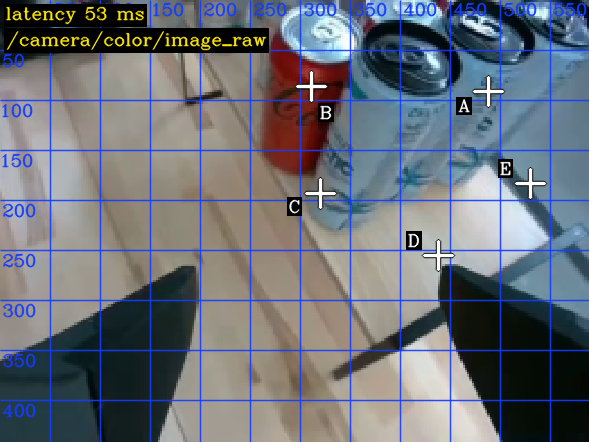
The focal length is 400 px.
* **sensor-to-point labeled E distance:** 1681mm.
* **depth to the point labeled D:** 331mm.
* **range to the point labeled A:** 226mm.
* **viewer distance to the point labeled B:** 252mm.
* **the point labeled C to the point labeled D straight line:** 115mm.
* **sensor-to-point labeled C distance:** 300mm.
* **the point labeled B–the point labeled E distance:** 1737mm.
